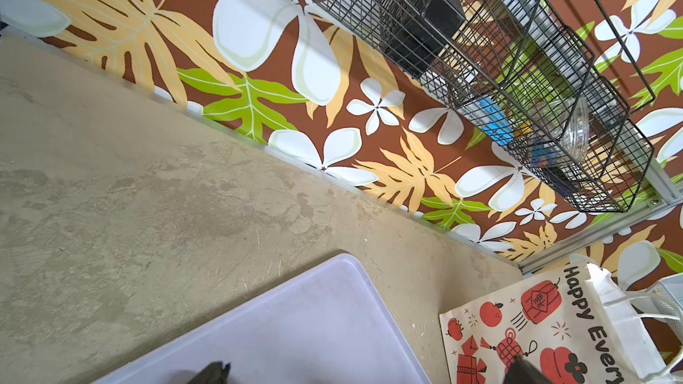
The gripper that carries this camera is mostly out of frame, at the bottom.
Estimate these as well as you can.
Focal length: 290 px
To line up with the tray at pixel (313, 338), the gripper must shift left.
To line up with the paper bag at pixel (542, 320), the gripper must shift right.
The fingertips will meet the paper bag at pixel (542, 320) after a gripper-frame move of 23.3 cm to the right, 21.1 cm down and 22.9 cm forward.
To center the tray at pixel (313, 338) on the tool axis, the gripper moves 7.8 cm to the left and 21.9 cm down.
